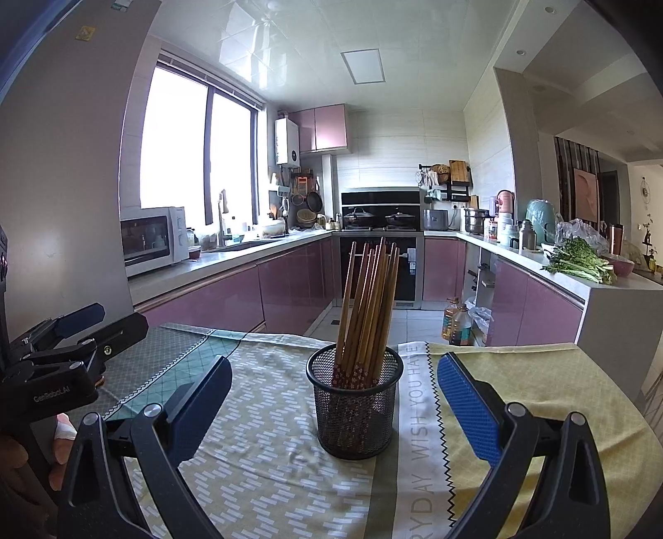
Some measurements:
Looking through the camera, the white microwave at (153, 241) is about 32.0 inches away.
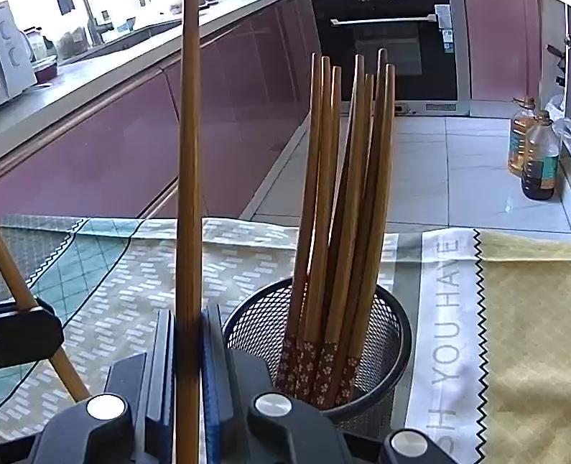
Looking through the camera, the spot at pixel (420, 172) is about 75.8 inches away.
